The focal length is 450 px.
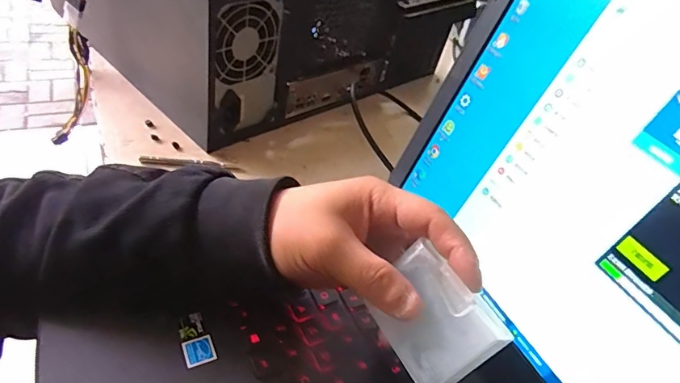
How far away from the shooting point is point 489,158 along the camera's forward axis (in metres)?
0.286

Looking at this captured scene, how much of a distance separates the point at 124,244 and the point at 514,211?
234 millimetres

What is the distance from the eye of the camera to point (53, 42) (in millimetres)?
1916

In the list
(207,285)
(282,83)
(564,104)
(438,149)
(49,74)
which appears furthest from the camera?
(49,74)

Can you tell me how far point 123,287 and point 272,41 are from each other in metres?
0.275

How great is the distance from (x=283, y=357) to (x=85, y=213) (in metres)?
0.153

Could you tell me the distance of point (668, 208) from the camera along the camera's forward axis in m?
0.212

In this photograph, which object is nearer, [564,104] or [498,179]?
[564,104]

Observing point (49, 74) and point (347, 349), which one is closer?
point (347, 349)

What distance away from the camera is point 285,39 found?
45.6 centimetres

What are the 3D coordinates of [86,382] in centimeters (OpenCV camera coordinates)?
(-14.6, 11.0, 24.5)

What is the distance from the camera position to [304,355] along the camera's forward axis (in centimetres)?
28.3

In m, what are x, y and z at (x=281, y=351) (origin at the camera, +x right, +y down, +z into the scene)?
(-0.038, 0.103, 0.281)

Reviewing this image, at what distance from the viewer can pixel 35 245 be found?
27.3 cm

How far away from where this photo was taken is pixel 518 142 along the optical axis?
272 millimetres

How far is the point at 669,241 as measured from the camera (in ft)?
0.692

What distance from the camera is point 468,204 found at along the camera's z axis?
0.977ft

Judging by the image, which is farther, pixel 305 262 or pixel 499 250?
pixel 499 250

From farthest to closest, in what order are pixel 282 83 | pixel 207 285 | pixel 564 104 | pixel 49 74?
pixel 49 74 → pixel 282 83 → pixel 207 285 → pixel 564 104

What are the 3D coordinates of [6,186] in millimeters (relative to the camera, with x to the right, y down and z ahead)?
(-228, -3, 295)

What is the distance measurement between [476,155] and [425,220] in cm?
7.7

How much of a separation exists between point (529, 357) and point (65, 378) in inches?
10.53

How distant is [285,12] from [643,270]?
356 millimetres
